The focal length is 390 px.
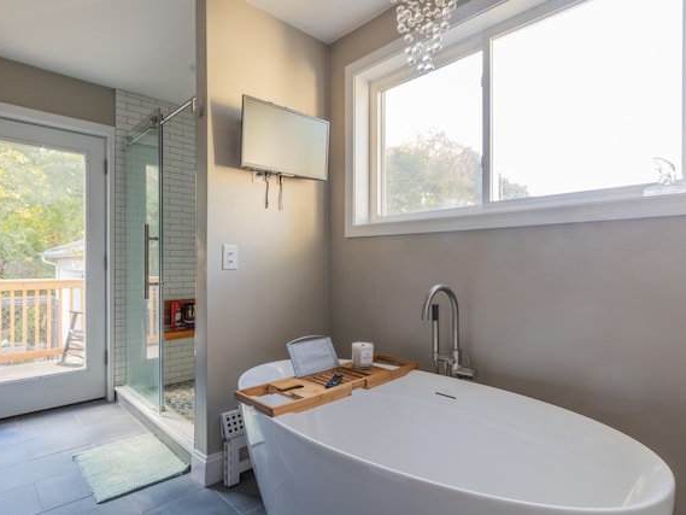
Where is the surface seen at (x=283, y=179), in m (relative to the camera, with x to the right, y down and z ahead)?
(-0.35, -0.46, 2.25)

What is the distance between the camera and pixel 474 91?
192 cm

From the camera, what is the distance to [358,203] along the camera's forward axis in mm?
2359

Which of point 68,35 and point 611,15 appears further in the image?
point 68,35

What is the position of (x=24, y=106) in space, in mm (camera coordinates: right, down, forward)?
(-2225, -1053, 2644)

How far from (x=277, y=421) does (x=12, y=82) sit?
3022mm

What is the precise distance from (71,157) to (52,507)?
2351mm

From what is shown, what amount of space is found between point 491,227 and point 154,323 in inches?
87.8

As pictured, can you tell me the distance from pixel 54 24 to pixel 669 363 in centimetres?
338

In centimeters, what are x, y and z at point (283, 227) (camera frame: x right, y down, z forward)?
(-35, -18, 227)

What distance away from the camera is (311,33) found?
7.80 ft

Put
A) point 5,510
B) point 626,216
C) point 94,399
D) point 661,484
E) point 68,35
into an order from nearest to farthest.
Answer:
point 661,484 < point 626,216 < point 5,510 < point 68,35 < point 94,399

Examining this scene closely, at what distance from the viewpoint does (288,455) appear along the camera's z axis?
117 centimetres

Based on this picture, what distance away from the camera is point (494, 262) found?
1.74 metres

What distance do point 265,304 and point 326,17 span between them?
5.51ft

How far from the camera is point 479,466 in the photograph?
1.42 metres

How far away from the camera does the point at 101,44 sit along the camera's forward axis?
2.41 m

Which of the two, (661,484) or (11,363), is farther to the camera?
(11,363)

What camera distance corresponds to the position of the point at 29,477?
1.93m

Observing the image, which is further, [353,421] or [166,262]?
[166,262]

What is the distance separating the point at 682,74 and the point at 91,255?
3548 millimetres

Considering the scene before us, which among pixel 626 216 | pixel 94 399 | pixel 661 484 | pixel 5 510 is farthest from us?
pixel 94 399

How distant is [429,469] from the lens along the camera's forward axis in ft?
4.91
